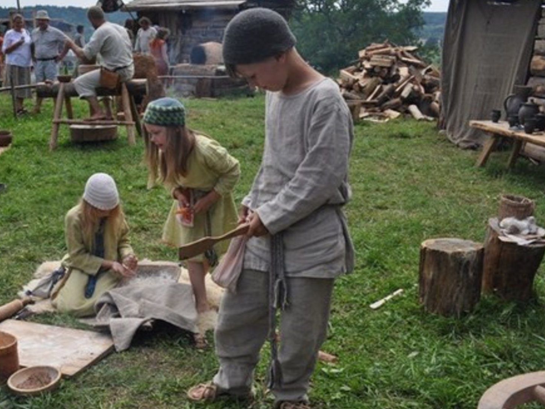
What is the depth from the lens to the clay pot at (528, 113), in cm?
849.2
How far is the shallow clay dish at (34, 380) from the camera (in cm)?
358.0
